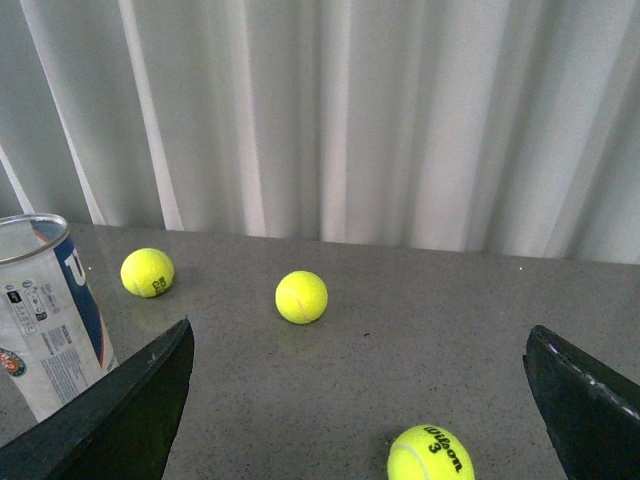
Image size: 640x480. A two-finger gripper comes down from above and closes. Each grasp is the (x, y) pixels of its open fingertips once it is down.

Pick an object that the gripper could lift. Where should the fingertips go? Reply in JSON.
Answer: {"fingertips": [[119, 273], [176, 276]]}

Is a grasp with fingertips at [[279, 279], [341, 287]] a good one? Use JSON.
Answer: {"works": false, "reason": "slips"}

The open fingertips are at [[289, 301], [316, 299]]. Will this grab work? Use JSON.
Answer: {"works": false, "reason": "too_narrow"}

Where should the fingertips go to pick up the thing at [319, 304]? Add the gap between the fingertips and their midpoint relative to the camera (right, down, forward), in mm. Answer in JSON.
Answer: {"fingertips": [[270, 294], [330, 305]], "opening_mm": 83, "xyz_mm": [-27, 72, 523]}

